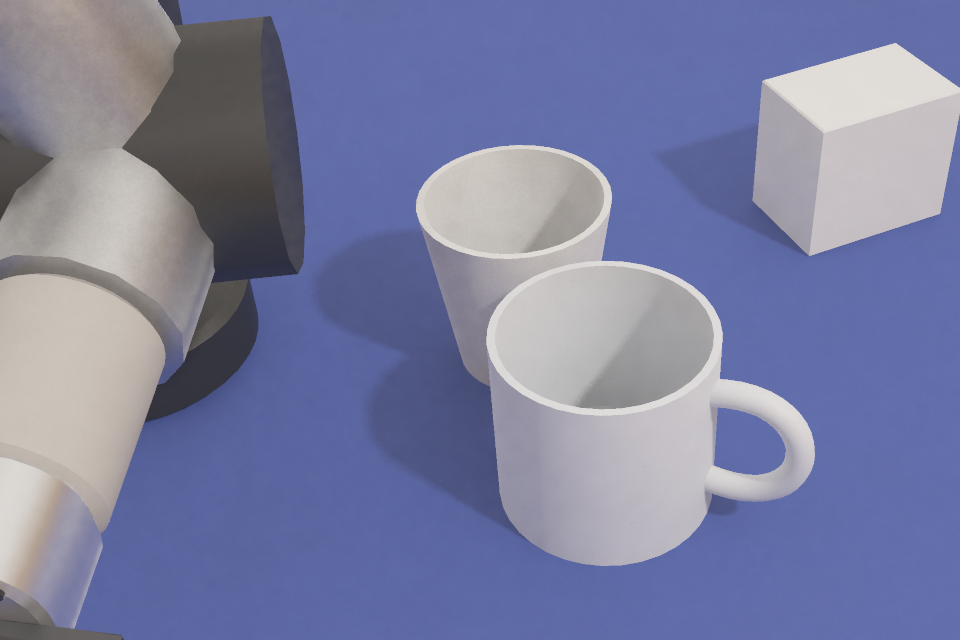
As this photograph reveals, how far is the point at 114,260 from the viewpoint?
14.19 inches

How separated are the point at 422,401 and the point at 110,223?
211mm

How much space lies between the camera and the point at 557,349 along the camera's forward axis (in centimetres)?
51.2

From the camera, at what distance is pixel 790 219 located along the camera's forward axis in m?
0.614

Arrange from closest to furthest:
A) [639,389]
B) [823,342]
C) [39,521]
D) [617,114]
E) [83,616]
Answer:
[39,521], [83,616], [639,389], [823,342], [617,114]

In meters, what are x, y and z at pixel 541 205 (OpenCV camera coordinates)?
(0.027, -0.049, 0.561)

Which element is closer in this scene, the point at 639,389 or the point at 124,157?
the point at 124,157

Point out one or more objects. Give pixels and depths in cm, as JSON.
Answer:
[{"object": "box", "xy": [854, 147], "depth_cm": 57.7}, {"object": "mug", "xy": [629, 454], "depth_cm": 44.1}]

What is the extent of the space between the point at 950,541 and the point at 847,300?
0.140m

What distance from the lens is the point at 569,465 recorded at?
17.64 inches

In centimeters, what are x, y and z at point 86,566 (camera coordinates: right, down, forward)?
(-10.2, 6.4, 33.9)

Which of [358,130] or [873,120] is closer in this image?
[873,120]

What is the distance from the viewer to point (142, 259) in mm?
367

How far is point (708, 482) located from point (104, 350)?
0.230 metres

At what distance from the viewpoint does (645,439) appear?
0.438 meters

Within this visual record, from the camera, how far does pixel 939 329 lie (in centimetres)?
56.4

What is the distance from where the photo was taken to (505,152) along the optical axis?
0.550 m

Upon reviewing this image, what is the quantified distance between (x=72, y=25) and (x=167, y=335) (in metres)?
0.090
